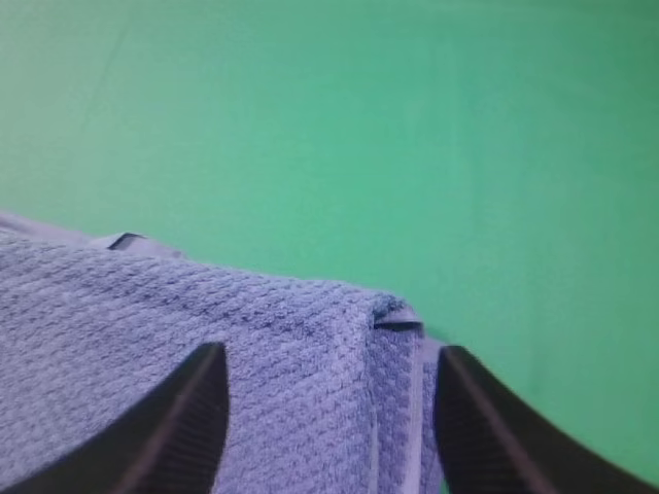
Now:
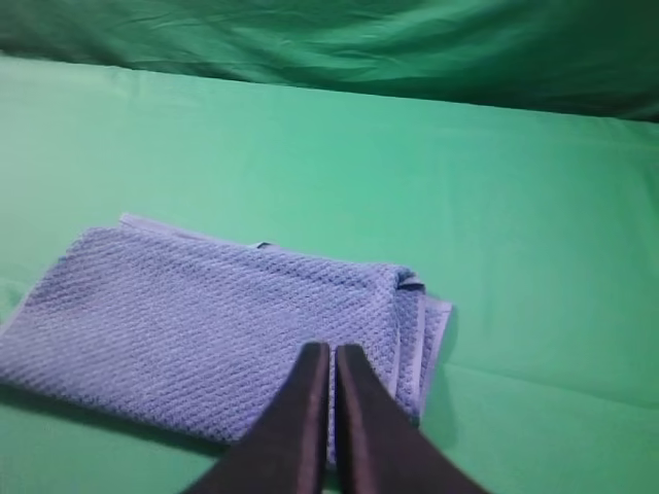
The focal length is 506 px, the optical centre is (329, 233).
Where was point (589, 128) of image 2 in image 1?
out of view
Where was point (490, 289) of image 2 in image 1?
[539, 318]
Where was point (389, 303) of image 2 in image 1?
[357, 381]
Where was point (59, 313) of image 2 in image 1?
out of view
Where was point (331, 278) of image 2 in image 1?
[246, 315]
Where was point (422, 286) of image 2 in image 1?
[418, 325]
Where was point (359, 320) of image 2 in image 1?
[300, 410]
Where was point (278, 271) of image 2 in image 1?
[147, 299]
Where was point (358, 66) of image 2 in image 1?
out of view
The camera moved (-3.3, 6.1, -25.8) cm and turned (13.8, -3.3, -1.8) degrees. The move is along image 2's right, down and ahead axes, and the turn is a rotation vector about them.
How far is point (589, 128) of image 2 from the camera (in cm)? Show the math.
In image 1: out of view, so can't triangulate
Depth by eye ≈ 62.1 cm
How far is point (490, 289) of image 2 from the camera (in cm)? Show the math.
In image 1: (539, 318)
Lens distortion: small
With the camera's turn undone = (539, 318) rotated by (-13.8, 3.3, 1.8) degrees = (587, 464)
Disparity in y = 464 - 289 = 175 px
Pixels from centre = 464 - 233 = 231 px
Depth = (focal length × move down - pixels from centre × move ahead) / disparity = (506 × 6.1 - 231 × (-25.8)) / 175 = (3086.6 - (-5959.8)) / 175 = 9046.4 / 175 = 51.7 cm
